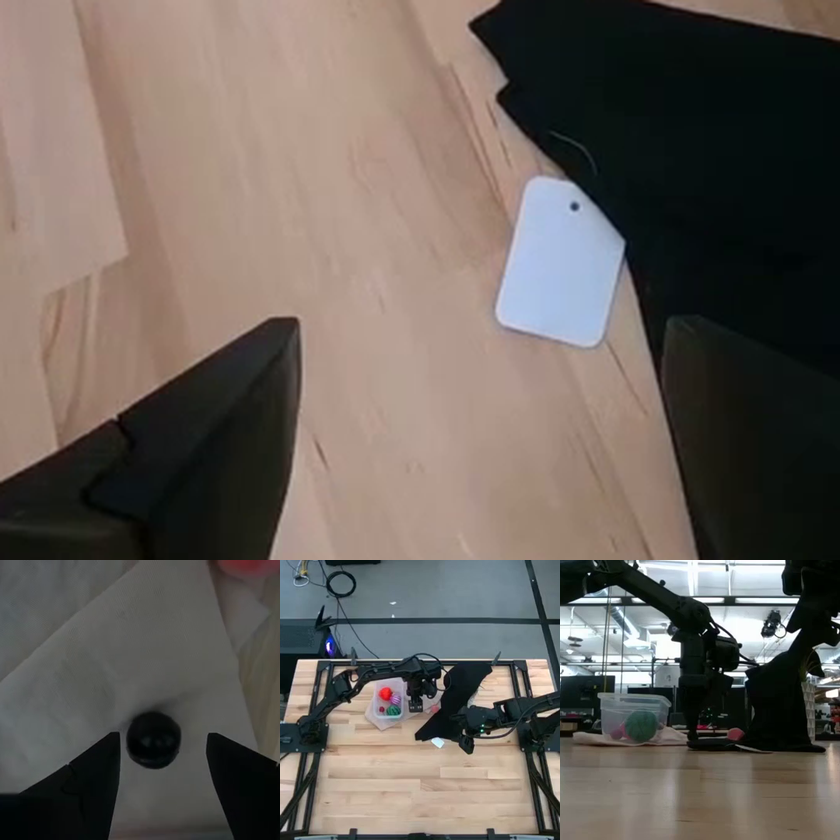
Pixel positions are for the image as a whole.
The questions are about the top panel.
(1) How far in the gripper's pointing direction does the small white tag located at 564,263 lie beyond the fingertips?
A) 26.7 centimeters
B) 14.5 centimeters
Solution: B) 14.5 centimeters
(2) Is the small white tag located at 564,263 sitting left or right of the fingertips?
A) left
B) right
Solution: B) right
